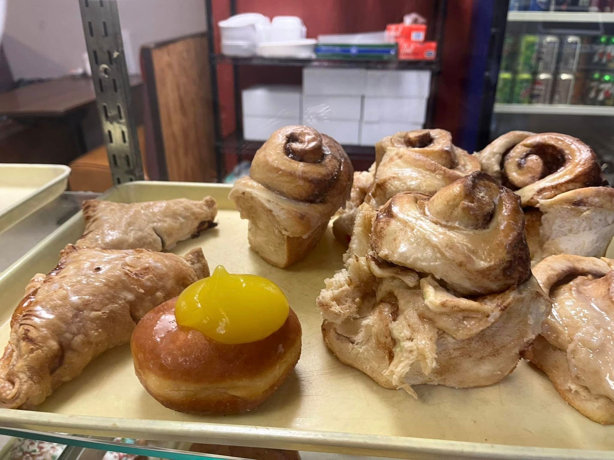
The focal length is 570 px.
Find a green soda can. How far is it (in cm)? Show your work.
Position in the image: (529, 53)
Opposite edges: (527, 71), (530, 34)
Size in the image = sqrt((530 - 527)^2 + (71 - 34)^2) = 37 px
Actual size ≈ 14.5 cm
Distance = focal length * actual size / size in the image = 570 * 14.5 / 37 = 223.4 cm
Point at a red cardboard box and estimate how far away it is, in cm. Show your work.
Position in the image: (417, 50)
Opposite edges: (398, 48), (436, 52)
Size in the image = sqrt((436 - 398)^2 + (52 - 48)^2) = 38 px
Actual size ≈ 14.0 cm
Distance = focal length * actual size / size in the image = 570 * 14.0 / 38 = 210.0 cm
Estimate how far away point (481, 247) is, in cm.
104.9
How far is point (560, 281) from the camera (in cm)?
118.9
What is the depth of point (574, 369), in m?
1.108
